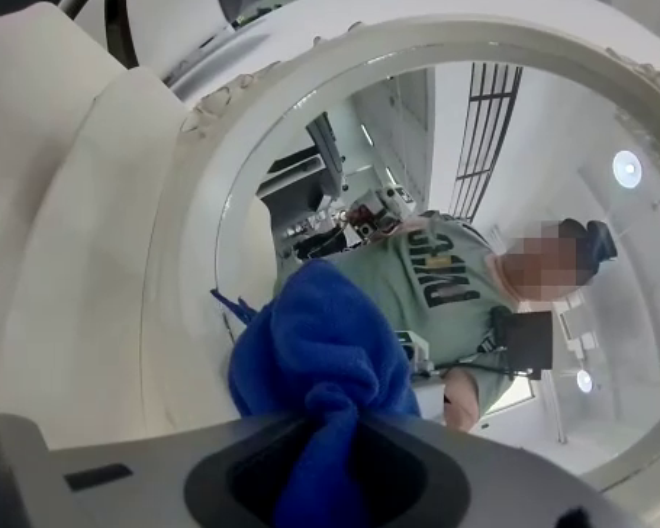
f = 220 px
Operator: Camera-to-cloth at pixel (321, 347) range? Answer in a sentence.
Robot: In camera coordinates, the cloth at pixel (321, 347) has a depth of 3.9in.
Operator: I need the actual distance from the cloth at pixel (321, 347) to the point at (192, 145), not the on-screen one. Answer in a sentence.
Robot: distance from the cloth at pixel (321, 347) to the point at (192, 145) is roughly 12.0in
Operator: The point at (299, 414) — depth? Tell me briefly.
Robot: The point at (299, 414) lies at roughly 3.3in from the camera.
Operator: Please report the distance between the lens and the point at (344, 335). Tell me briefly.
Robot: The point at (344, 335) lies at roughly 4.0in from the camera.
Operator: Which is nearest the camera out of the point at (312, 195) and the point at (366, 366)? Answer in a sentence.
Robot: Of the two, the point at (312, 195) and the point at (366, 366), the one nearest the camera is the point at (366, 366).
